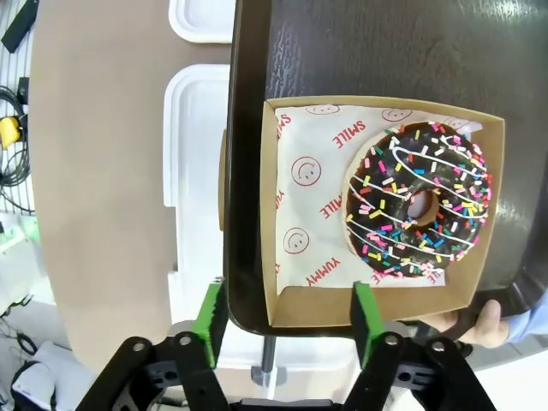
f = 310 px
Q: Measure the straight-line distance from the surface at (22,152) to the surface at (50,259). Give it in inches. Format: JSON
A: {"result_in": 10.5}
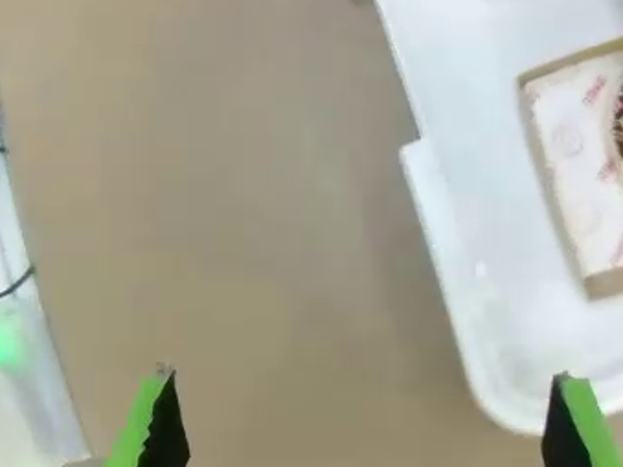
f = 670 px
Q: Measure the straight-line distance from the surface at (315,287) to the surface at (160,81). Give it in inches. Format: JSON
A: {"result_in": 6.5}
